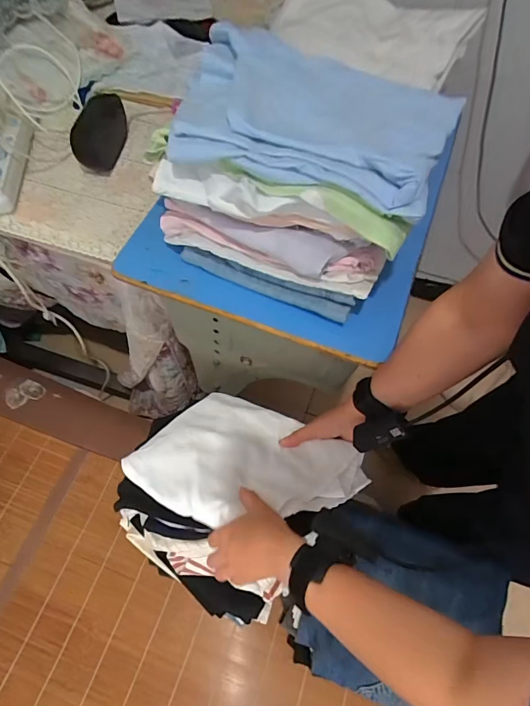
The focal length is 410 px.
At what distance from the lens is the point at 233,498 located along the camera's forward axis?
0.487 m

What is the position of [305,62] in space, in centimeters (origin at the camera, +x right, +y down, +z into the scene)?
(4.4, -34.2, 56.7)

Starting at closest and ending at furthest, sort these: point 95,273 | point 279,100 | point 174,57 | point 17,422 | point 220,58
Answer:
point 279,100
point 220,58
point 95,273
point 17,422
point 174,57

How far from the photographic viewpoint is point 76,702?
53.5cm

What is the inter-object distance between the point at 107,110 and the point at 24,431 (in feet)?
2.013

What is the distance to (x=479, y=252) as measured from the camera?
146.3 centimetres

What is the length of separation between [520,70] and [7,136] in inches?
42.90

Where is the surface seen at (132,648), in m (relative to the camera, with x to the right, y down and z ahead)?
(-0.222, 0.496, 0.588)

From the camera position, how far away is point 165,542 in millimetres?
525

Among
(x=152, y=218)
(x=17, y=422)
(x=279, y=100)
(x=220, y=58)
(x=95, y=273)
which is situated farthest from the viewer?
(x=17, y=422)

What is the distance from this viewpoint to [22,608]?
1.992 feet

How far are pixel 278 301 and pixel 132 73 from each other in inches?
24.93

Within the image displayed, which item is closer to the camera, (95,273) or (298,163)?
(298,163)

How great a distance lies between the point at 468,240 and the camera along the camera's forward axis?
1442mm

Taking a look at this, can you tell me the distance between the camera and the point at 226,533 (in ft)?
1.413

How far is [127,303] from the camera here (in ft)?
2.398

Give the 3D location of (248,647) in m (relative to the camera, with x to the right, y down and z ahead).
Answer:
(-0.029, 0.499, 0.607)

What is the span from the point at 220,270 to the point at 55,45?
26.02 inches

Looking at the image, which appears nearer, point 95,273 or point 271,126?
point 271,126

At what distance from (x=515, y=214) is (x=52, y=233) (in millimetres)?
608

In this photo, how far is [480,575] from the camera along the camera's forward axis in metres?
0.547

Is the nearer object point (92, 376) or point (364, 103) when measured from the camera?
point (364, 103)

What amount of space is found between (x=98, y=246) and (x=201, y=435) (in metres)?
0.332
